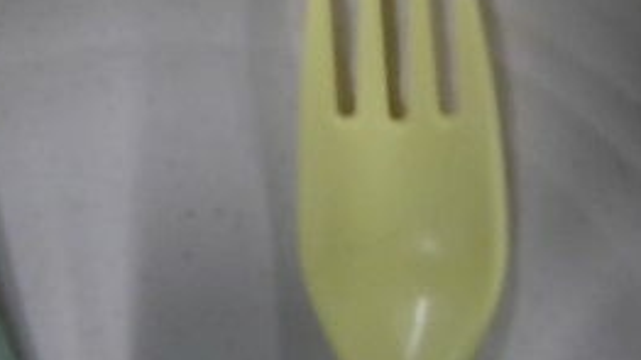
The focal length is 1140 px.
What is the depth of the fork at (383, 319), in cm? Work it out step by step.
Actual span ≈ 2.0 cm
Endpoints: (321, 319), (490, 319)
Span in the image = 490 − 321 = 169 px
Distance from the camera = focal length × actual span / span in the image = 1140 × 2.0 / 169 = 13.5 cm
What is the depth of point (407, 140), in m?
0.13
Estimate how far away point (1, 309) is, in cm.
14.2
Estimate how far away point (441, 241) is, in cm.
13.5
